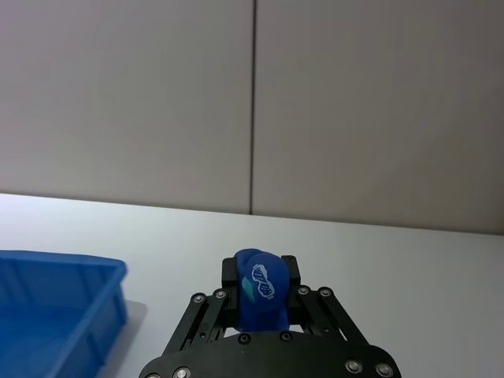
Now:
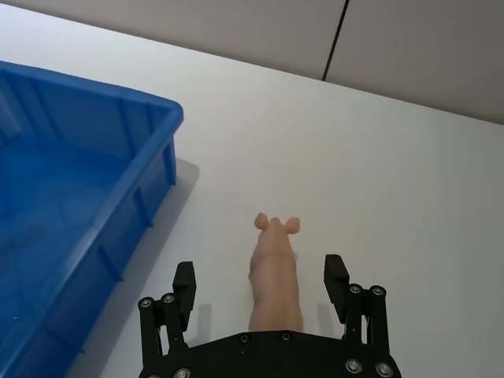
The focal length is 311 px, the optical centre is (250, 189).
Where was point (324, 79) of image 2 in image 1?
[250, 211]
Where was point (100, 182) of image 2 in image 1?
[63, 333]
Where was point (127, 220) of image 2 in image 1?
[82, 361]
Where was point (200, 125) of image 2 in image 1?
[148, 269]
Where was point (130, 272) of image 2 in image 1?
out of view
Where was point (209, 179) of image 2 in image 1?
[155, 313]
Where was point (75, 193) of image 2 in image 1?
[40, 347]
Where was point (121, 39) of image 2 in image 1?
[86, 206]
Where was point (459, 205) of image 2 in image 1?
[356, 299]
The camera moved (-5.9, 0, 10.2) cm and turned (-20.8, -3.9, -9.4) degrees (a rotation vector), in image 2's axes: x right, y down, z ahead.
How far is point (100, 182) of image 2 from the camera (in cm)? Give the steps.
In image 1: (63, 333)
Lens distortion: small
Corrected for the turn = (63, 333) rotated by (20.8, 3.9, 9.4) degrees = (93, 182)
Shift in x = 93 − 100 = -7 px, too small to triangulate
Depth by eye ≈ 26.9 cm
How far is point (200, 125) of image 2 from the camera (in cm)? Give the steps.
In image 1: (148, 269)
Lens distortion: small
Corrected for the turn = (148, 269) rotated by (20.8, 3.9, 9.4) degrees = (170, 139)
Shift in x = 170 − 200 = -30 px
Pixels from centre = 170 − 250 = -80 px
Depth = (focal length × move right − pixels from centre × move ahead) ÷ shift = (311 × (-5.9) − (-80) × 10.2) ÷ (-30) = (-1834.9 − (-816)) ÷ (-30) = -1018.9 ÷ (-30) = 34.0 cm
